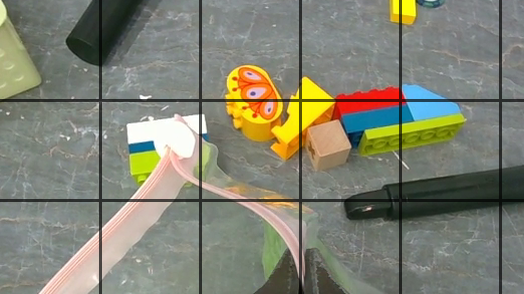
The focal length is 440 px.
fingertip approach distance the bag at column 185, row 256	4.3in
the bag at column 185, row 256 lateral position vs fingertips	3.8in to the left
